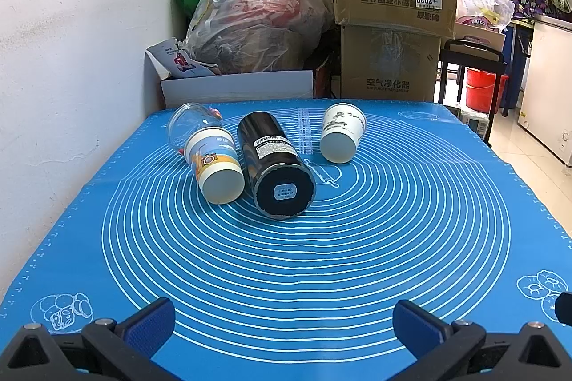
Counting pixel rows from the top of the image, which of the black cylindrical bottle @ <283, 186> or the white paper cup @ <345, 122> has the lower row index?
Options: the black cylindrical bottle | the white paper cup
the white paper cup
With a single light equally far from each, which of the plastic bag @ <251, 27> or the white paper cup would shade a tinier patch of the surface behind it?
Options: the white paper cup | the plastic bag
the white paper cup
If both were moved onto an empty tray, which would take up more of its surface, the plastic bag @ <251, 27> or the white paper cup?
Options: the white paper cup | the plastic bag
the plastic bag
